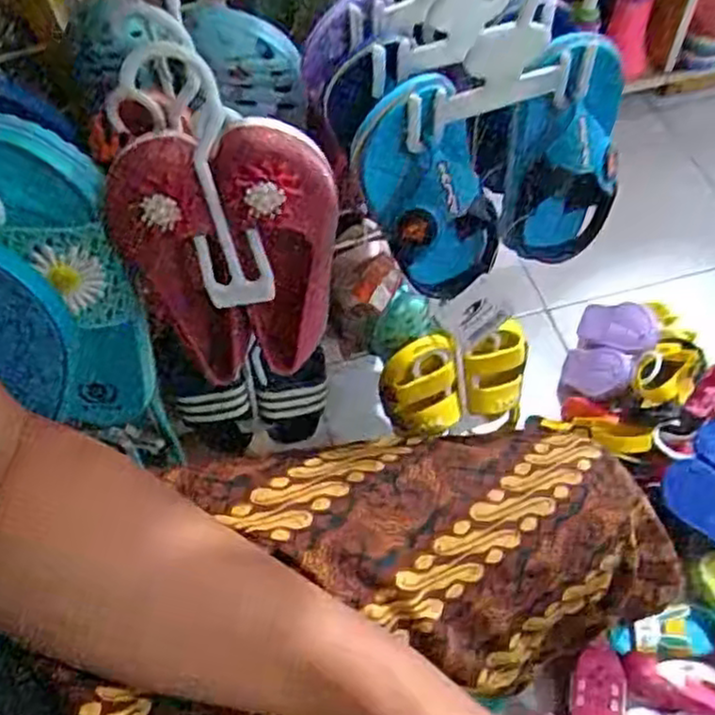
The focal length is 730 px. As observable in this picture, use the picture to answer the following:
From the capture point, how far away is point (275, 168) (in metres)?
0.39

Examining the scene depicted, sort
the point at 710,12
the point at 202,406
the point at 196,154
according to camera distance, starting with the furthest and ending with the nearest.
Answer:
the point at 710,12
the point at 202,406
the point at 196,154

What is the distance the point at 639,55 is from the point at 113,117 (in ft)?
4.05

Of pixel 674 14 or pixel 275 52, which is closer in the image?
pixel 275 52

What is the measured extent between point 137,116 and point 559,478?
33.7cm

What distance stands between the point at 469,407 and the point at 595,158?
0.32m

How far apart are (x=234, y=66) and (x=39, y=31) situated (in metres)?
0.14

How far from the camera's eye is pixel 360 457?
455mm

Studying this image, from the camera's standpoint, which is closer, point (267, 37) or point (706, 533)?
point (267, 37)

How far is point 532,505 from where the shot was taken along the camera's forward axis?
0.45m

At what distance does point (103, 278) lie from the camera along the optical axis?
0.45 meters

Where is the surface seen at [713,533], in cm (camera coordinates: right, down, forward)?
(44.5, 22.0, 91.8)

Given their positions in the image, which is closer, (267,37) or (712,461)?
(267,37)

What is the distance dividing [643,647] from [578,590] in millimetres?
495

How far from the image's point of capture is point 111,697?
321mm

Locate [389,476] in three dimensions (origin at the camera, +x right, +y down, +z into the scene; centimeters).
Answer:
(1.9, 7.2, 44.4)

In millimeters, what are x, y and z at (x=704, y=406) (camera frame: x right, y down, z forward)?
(472, 67, 1000)

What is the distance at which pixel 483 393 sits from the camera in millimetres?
697

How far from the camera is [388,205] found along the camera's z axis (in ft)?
1.38

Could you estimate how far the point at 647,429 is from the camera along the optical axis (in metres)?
0.95

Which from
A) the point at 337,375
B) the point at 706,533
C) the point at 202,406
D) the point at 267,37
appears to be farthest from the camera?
the point at 337,375

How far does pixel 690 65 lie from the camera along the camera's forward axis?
4.692 feet

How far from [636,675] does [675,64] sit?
3.701 feet
